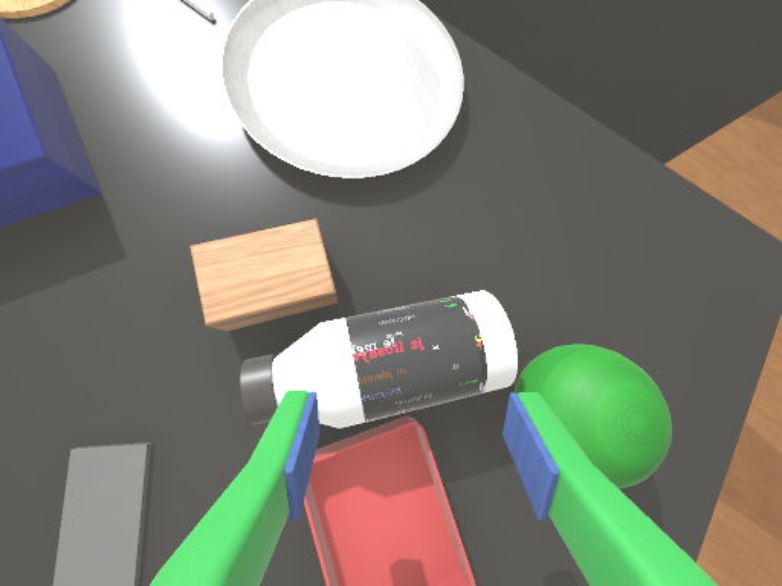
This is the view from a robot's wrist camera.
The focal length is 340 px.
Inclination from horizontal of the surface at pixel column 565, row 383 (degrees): 52
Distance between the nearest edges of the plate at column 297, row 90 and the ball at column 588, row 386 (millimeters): 132
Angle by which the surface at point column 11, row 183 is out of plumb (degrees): 0
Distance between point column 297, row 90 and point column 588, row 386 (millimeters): 234
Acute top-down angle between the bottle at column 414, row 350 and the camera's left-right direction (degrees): 12
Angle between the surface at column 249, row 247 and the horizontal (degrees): 0
